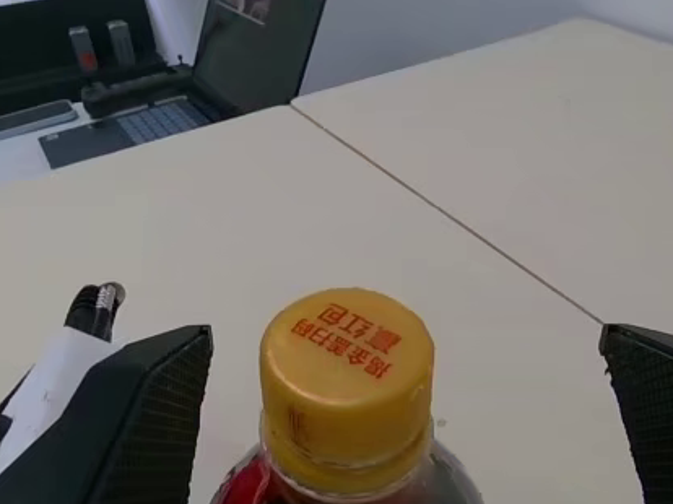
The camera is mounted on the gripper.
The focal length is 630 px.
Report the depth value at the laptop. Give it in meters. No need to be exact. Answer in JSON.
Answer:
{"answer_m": 0.85}
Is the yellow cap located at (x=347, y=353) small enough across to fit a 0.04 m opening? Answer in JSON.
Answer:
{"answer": true}
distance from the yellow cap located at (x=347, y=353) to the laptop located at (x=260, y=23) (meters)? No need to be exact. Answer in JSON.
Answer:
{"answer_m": 0.85}
